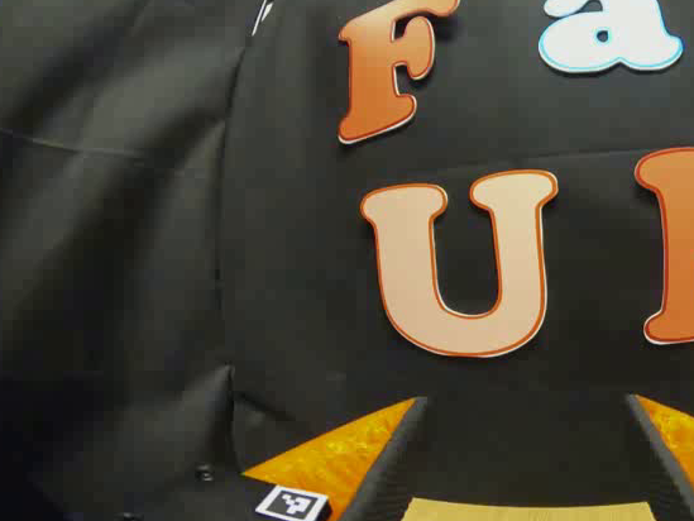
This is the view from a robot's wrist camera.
1. I need to know which of the spot at (x=322, y=49) and the black cloth wall at pixel (x=604, y=396) is farther from the camera.
the spot at (x=322, y=49)
2. Guess how far the spot at (x=354, y=101) is from the lens. Report lengths in meters.
0.747m
3. Find the real distance, not the image one, between the black cloth wall at pixel (x=604, y=396) and the spot at (x=547, y=130). Report lengths in meters.
0.489m
4. How far would I have to move to get from the spot at (x=374, y=296) to the spot at (x=354, y=101) in a straight line? Report lengths in meters.
0.420m
5. whats closer to the camera the spot at (x=464, y=213) or the spot at (x=331, y=358)
the spot at (x=464, y=213)
6. What distance is the spot at (x=659, y=501) from the camera at? Report lengths in meters.
0.070m
